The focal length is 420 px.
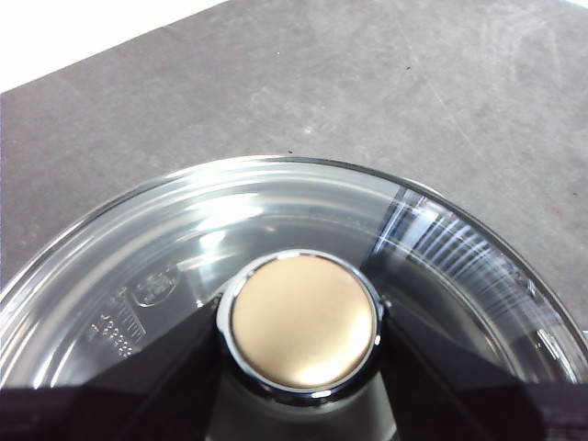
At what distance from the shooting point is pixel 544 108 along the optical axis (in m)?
0.511

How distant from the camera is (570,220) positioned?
407mm

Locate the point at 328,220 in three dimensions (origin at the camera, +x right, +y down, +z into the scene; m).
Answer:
(0.012, 0.000, 0.183)

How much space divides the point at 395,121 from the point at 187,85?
0.250m

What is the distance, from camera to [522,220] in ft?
1.328

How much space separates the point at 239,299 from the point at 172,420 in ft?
0.101

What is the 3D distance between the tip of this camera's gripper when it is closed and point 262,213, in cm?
6.1

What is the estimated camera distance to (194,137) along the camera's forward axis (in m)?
0.449

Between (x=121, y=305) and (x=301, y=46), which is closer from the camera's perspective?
(x=121, y=305)

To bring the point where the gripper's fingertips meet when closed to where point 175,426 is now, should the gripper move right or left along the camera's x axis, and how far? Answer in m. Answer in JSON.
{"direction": "left", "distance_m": 0.026}

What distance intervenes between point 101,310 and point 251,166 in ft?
0.276

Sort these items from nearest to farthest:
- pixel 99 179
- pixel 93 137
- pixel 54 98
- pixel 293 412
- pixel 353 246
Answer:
pixel 293 412 → pixel 353 246 → pixel 99 179 → pixel 93 137 → pixel 54 98

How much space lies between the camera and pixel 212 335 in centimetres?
10.6

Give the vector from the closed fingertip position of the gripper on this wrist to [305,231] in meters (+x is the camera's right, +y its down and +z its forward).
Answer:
(0.002, -0.022, 0.050)

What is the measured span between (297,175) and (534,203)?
1.078ft

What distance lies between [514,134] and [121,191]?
16.84 inches

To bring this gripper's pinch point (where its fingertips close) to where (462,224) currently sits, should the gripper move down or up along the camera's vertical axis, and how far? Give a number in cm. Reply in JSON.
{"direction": "up", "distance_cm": 2.5}

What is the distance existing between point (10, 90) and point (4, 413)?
54.7cm

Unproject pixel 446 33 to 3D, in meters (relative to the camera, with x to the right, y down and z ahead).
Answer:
(0.211, -0.271, 0.607)

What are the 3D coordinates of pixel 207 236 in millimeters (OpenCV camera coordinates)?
(-40, 7, 178)

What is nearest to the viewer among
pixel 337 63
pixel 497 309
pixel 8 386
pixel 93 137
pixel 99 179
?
pixel 8 386

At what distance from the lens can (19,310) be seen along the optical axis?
14.7 centimetres

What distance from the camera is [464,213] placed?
0.582 feet

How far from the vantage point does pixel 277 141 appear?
45.3cm

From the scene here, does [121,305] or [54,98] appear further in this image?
[54,98]

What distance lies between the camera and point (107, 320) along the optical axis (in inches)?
6.25
